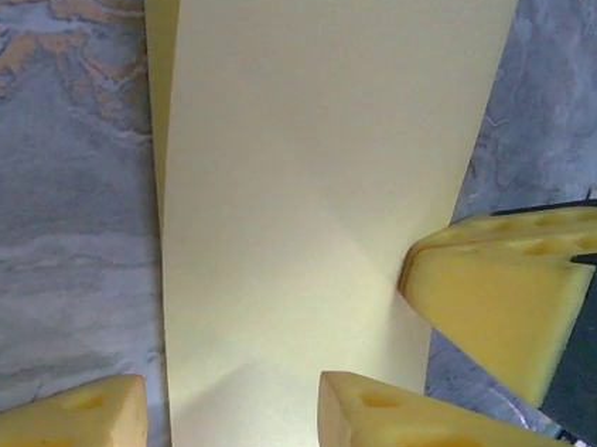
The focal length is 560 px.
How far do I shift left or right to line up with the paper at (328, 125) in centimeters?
1.9 cm right
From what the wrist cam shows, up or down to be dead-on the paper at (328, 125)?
up
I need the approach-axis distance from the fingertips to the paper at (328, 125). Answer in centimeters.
3.3 cm
